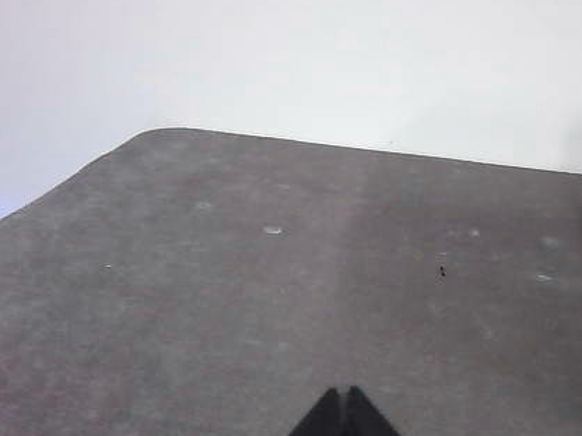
Question: Quick one: depth of pixel (312, 148)? [centimetres] No need to be exact. Write numbers in words.
Answer: Seventy-three centimetres

Question: Quick one: depth of the bare table at (238, 322)? [centimetres] No need to be exact. Write numbers in words.
Answer: Forty centimetres

Question: Quick one: depth of pixel (574, 130)? [centimetres] No need to be exact. Write numbers in words.
Answer: Sixty-eight centimetres

Question: Quick one: depth of pixel (69, 256)? [centimetres] No need to be exact. Write numbers in words.
Answer: Forty-seven centimetres

Question: Quick one: depth of pixel (511, 403)? [centimetres] No need to be exact. Write numbers in words.
Answer: Thirty-four centimetres

Question: Quick one: depth of pixel (297, 102)? [centimetres] No need to be exact. Write numbers in words.
Answer: Seventy-two centimetres

